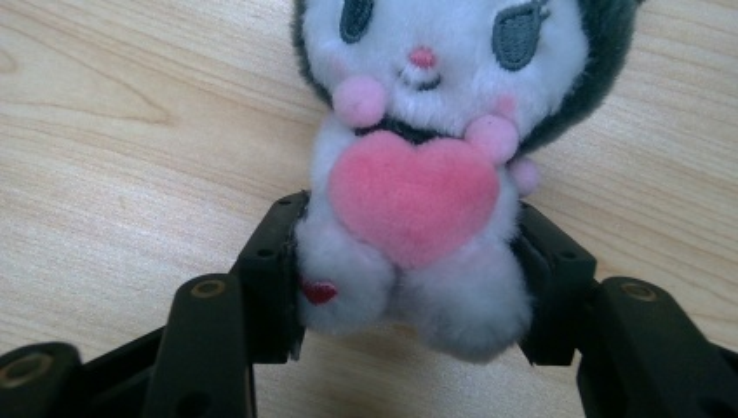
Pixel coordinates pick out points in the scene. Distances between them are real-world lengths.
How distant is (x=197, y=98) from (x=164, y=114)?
0.036ft

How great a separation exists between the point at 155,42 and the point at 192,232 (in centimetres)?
5.8

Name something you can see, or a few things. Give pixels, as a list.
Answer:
- soft toy [425, 175]

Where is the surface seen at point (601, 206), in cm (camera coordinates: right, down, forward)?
(7.3, -0.1, 11.9)

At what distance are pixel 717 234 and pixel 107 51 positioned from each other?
198 millimetres

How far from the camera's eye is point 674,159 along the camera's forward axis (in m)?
0.12

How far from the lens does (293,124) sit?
0.11 meters

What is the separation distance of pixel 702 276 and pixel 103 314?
7.45 inches

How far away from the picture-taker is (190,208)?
0.376 ft

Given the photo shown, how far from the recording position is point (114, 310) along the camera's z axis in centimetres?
11.6

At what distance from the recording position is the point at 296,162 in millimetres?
115

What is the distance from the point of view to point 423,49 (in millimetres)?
69

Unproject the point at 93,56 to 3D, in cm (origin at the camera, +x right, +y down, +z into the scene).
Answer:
(-8.3, -4.6, 11.3)

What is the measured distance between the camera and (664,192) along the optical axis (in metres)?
0.12

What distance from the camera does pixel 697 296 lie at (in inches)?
4.77
